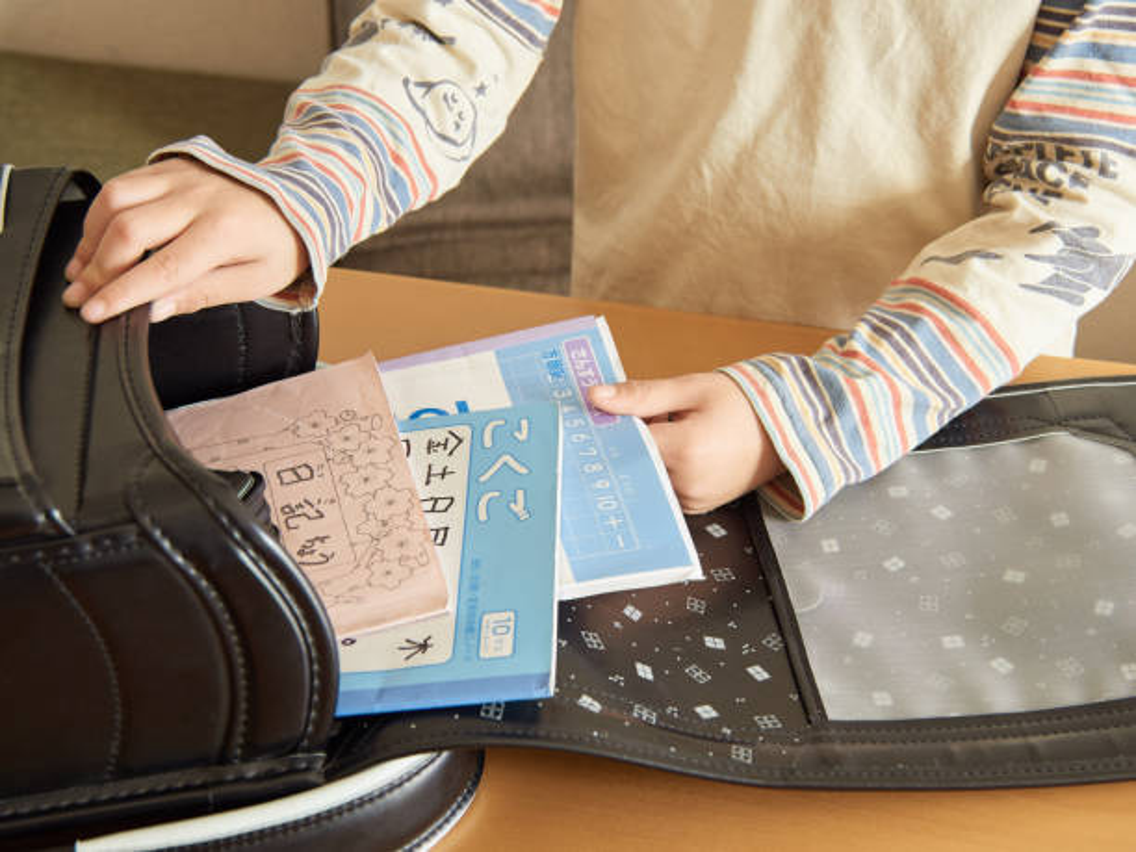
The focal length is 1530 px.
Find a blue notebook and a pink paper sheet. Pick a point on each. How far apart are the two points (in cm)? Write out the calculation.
Blue notebook: pixel (594, 446), depth ≈ 99.3 cm
Pink paper sheet: pixel (329, 487), depth ≈ 90.8 cm
Difference across the image ≈ 16.1 cm
Depth difference = 99.3 - 90.8 = 8.5 cm
Straight-line distance = √(difference across the image² + depth difference²) = √(16.1² + 8.5²) = 18.2 cm
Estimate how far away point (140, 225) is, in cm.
90.4
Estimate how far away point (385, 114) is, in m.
1.081
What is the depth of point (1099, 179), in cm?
106.1
